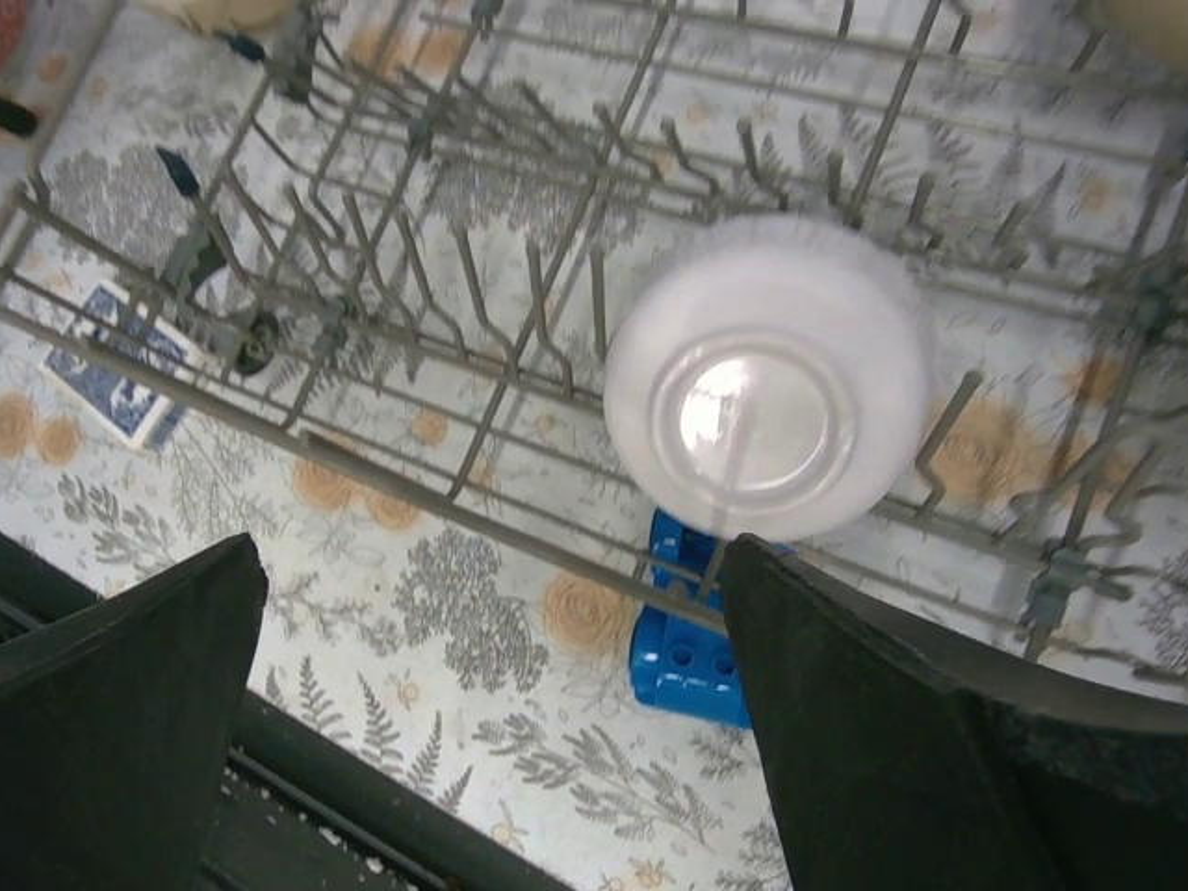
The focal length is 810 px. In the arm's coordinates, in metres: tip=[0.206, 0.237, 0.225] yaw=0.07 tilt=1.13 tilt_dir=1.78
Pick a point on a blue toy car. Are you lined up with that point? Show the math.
Blue toy car: pixel (684, 641)
Going straight down, the gripper lands at: (636, 607)
Error right in the image ~ 0.022 m
Error up in the image ~ -0.016 m
Image right, in the arm's axes = (cos(yaw), sin(yaw)) = (cos(0.07), sin(0.07)) = (0.998, 0.070)
Image up, in the arm's axes = (-sin(yaw), cos(yaw)) = (-0.070, 0.998)
Move = error right * image right + error up * image up = 0.022 * (0.998, 0.070) + (-0.016) * (-0.070, 0.998) = (0.023, -0.014) m
New position = tip + move = (0.206, 0.237) + (0.023, -0.014) = (0.229, 0.223) m
Length of the move = sqrt(0.023**2 + (-0.014)**2) = 0.027 m
Lined up (within 0.02 m)? 0.027 >= 0.02, so no
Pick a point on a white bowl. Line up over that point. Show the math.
White bowl: pixel (767, 381)
Going straight down, the gripper lands at: (636, 607)
Error right in the image ~ 0.056 m
Error up in the image ~ 0.058 m
Image right, in the arm's axes = (cos(yaw), sin(yaw)) = (cos(0.07), sin(0.07)) = (0.998, 0.070)
Image up, in the arm's axes = (-sin(yaw), cos(yaw)) = (-0.070, 0.998)
Move = error right * image right + error up * image up = 0.056 * (0.998, 0.070) + 0.058 * (-0.070, 0.998) = (0.052, 0.062) m
New position = tip + move = (0.206, 0.237) + (0.052, 0.062) = (0.258, 0.299) m
Length of the move = sqrt(0.052**2 + 0.062**2) = 0.081 m
Lined up already (within 0.02 m)? 0.081 >= 0.02, so no
